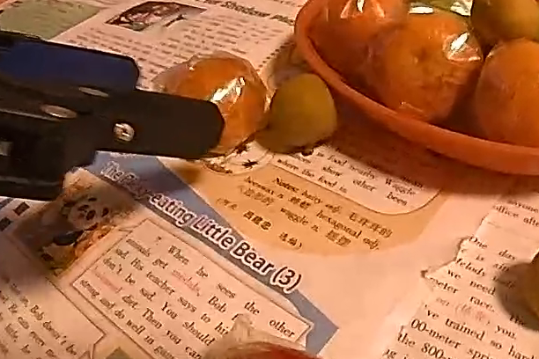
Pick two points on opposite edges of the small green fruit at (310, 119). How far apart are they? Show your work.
Physical size ~ 2.5 cm
Opposite edges: (270, 104), (336, 130)
Size in pixels = sqrt((336 - 270)**2 + (130 - 104)**2) = 71 px
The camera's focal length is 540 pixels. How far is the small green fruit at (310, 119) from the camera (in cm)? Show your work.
Depth = focal length * physical size / size in pixels = 540 * 2.5 / 71 = 19.0 cm
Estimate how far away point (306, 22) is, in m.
0.21
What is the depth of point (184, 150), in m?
0.16
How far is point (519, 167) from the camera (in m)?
0.15
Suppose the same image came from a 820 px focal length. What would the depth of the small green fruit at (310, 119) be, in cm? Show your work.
Depth = focal length * physical size / size in pixels = 820 * 2.5 / 71 = 28.9 cm
